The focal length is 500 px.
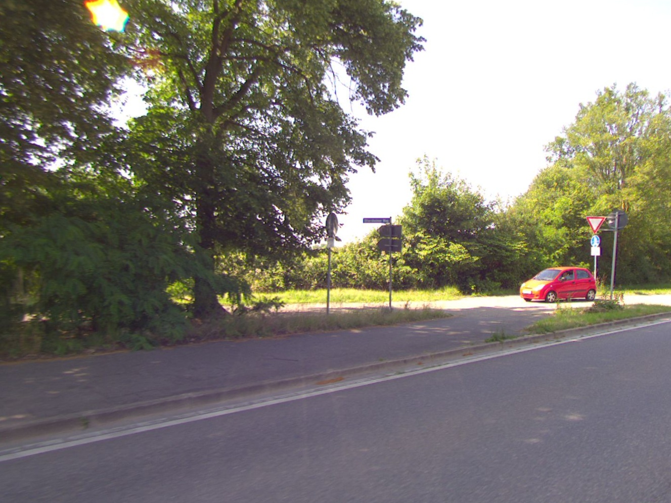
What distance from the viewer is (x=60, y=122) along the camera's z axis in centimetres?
769

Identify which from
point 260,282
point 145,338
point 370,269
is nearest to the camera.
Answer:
point 145,338

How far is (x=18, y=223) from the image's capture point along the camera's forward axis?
28.6ft

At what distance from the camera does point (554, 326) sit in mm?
10671

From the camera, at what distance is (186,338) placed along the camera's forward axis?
28.0ft

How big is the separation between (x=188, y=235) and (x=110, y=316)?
78.8 inches

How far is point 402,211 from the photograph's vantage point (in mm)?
27307

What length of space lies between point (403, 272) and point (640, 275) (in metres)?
19.3

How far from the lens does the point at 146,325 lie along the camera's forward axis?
8.42 m

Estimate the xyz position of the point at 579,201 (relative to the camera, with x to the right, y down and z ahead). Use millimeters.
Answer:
(15502, -3041, 31687)

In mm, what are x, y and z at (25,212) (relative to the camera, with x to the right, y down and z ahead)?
(-5200, -638, 8504)

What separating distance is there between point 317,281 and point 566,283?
1112cm

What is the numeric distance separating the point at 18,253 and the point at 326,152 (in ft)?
28.5

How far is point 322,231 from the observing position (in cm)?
1282

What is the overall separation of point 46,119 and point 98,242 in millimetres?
2805

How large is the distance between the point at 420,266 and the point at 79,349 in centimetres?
2082

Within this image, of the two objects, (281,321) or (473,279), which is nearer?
(281,321)

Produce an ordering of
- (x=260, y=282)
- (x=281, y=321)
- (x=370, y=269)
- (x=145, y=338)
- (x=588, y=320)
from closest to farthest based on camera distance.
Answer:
(x=145, y=338), (x=281, y=321), (x=588, y=320), (x=260, y=282), (x=370, y=269)

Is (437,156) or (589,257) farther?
(589,257)

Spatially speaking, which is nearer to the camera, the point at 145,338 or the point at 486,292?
the point at 145,338

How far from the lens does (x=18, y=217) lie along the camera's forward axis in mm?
8670

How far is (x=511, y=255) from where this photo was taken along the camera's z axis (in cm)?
2731

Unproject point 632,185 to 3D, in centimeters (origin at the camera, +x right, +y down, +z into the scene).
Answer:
(1981, -421, 3324)
